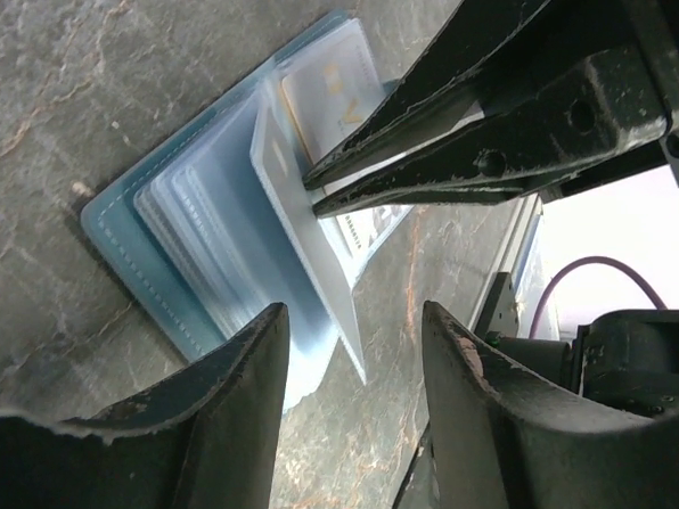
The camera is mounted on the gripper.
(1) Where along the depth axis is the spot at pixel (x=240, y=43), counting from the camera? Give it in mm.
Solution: 174 mm from the camera.
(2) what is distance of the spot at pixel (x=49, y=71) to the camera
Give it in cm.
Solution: It's 12.0 cm away.
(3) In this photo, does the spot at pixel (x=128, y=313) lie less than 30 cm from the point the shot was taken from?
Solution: Yes
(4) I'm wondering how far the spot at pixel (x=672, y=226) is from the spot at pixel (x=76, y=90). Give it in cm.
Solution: Roughly 63.0 cm in a straight line.
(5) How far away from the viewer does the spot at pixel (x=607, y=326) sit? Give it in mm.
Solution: Close to 331 mm.
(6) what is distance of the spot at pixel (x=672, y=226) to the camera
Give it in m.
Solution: About 0.559 m from the camera.
